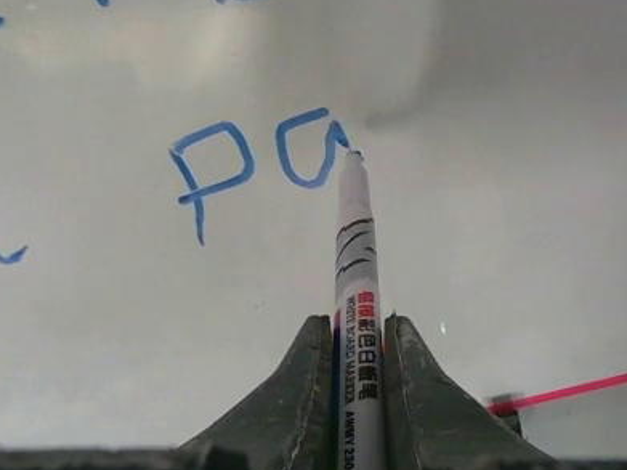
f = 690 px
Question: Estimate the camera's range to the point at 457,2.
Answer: That's 18.8 centimeters.

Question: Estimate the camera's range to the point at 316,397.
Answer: That's 9.8 centimeters.

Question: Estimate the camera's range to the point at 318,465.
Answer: That's 8.7 centimeters.

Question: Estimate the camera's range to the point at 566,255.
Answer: That's 25.0 centimeters.

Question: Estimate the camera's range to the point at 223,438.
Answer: That's 8.2 centimeters.

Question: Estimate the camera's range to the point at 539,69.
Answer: That's 20.2 centimeters.

